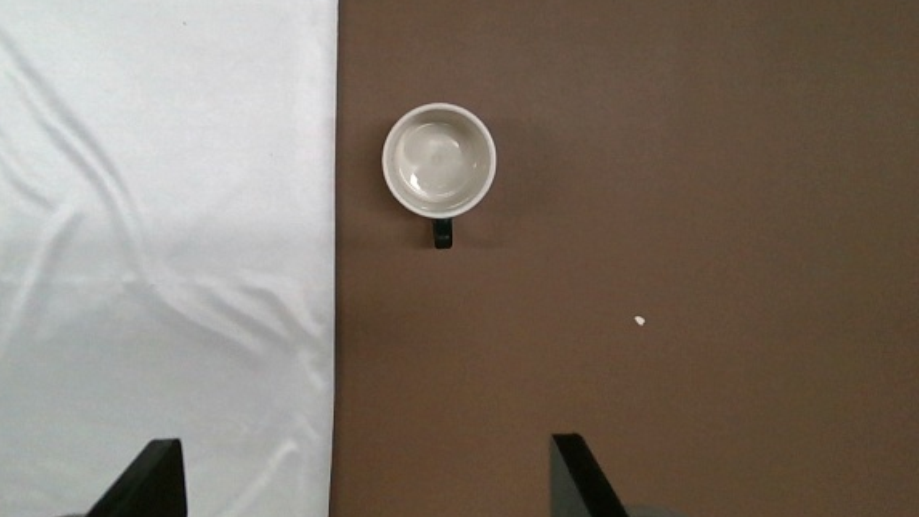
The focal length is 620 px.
To center the small black handle at (443, 225) on the gripper's axis, what sideways and vertical motion is required? 4.5cm right and 0.8cm up.
By how much should the gripper move forward to bring its tips level with the small black handle at (443, 225)? Roughly 39.8cm ahead of the tips.
